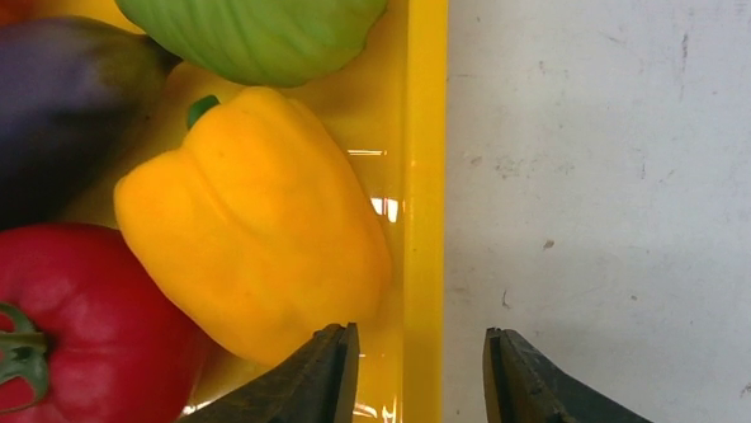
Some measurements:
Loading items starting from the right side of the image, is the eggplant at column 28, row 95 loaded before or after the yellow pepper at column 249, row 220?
After.
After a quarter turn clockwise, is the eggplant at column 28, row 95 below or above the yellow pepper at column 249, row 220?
Above.
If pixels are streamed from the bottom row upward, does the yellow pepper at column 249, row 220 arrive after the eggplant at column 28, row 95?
No.
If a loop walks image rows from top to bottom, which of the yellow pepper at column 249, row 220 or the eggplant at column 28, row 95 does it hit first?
The eggplant.
